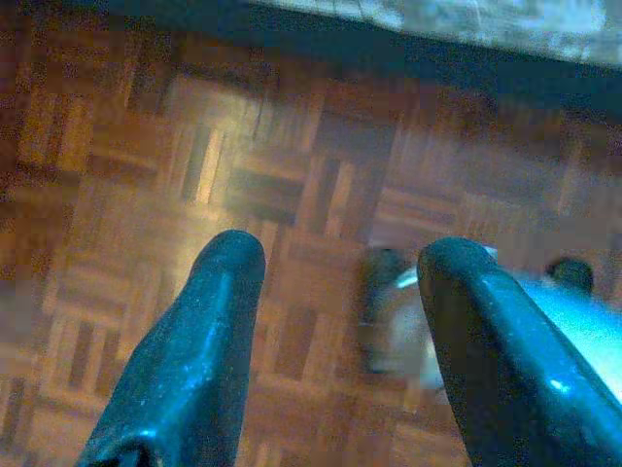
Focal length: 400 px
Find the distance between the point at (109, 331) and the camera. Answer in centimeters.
Around 71.7 cm.
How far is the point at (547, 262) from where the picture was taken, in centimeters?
Around 64.5 cm.
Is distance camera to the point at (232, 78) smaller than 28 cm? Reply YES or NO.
NO.
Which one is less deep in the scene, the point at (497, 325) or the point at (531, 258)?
The point at (497, 325).
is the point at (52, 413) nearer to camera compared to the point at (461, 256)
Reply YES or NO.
NO.
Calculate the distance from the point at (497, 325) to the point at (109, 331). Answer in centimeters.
Around 78.5 cm.
